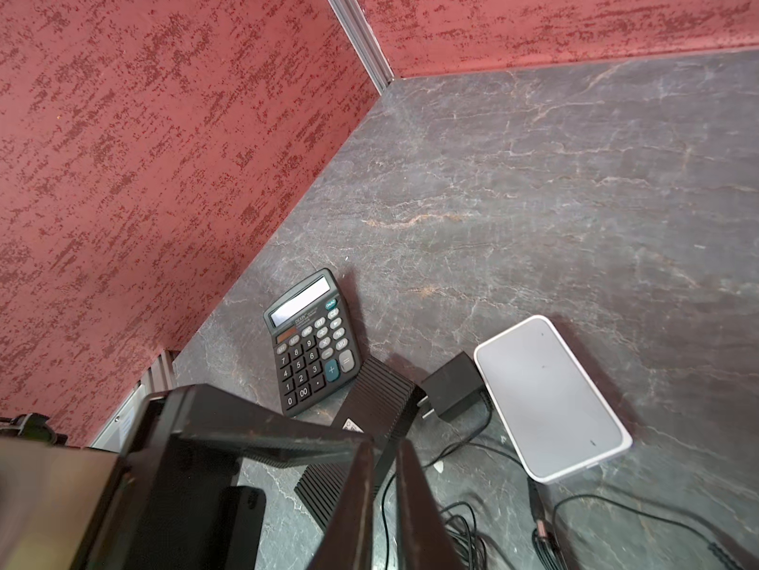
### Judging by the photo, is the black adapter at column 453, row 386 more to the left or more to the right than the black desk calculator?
right

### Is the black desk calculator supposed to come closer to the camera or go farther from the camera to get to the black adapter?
closer

